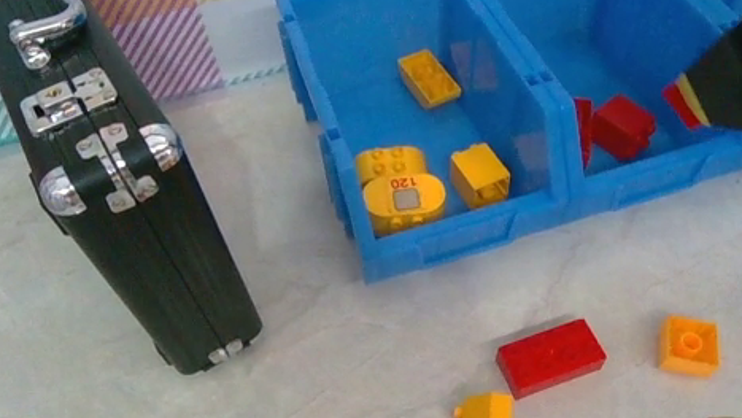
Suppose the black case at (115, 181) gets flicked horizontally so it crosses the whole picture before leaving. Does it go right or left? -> right
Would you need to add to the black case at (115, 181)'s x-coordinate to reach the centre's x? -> yes
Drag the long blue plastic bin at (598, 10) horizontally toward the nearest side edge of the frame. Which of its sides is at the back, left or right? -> left
